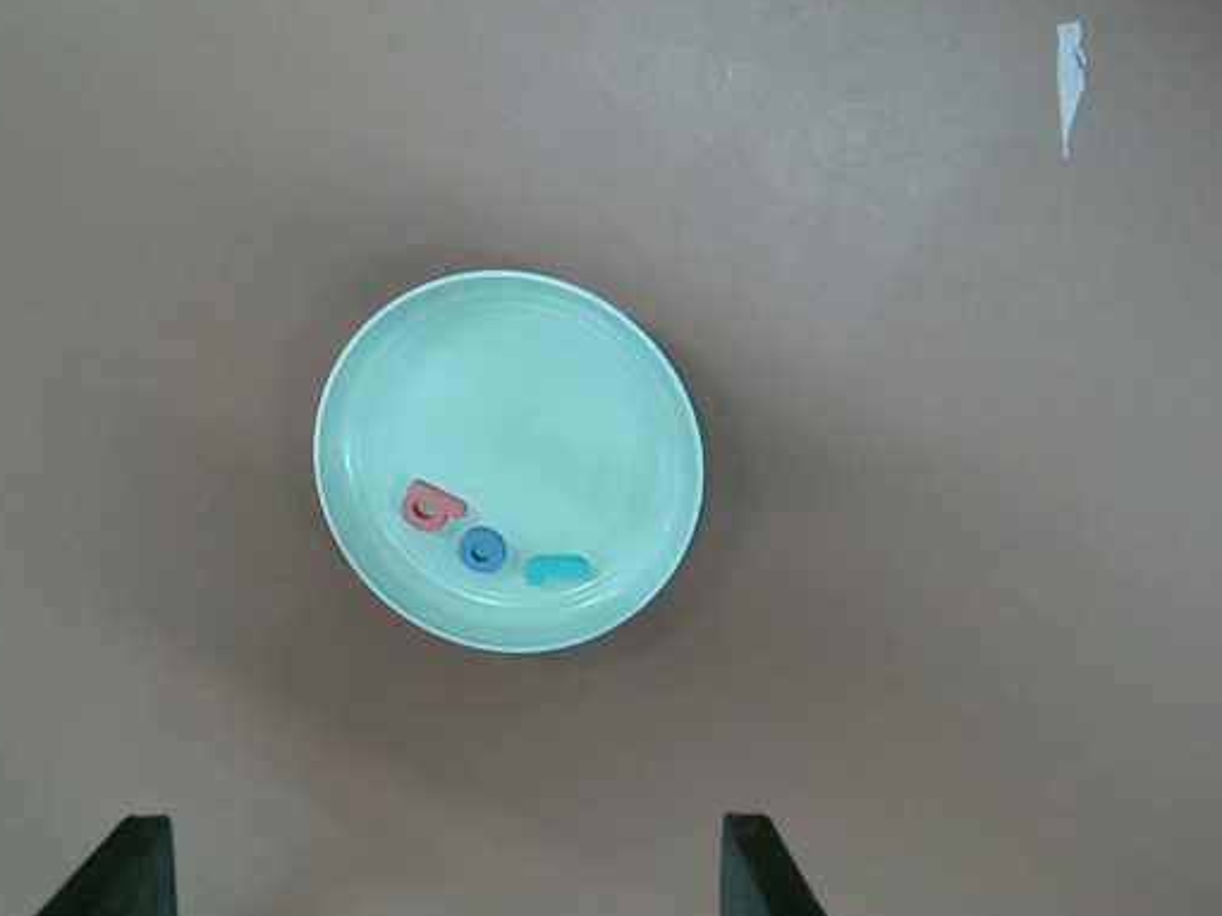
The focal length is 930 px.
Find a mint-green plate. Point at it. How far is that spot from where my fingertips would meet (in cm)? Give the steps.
Where the fingertips would meet: pixel (451, 834), depth ~ 16.4 cm
Mint-green plate: pixel (498, 388), depth ~ 47.3 cm
Ahead = object depth - fingertip depth = 47.3 - 16.4 = 30.9 cm
Right of the fingertips ~ 0.5 cm
Down from the fingertips ~ -11.1 cm
Straight-line distance = sqrt(ahead**2 + right**2 + down**2) = sqrt(30.9**2 + 0.5**2 + (-11.1)**2) = 32.8 cm
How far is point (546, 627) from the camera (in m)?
0.49
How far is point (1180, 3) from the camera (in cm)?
37.6
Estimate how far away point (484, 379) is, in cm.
47.4
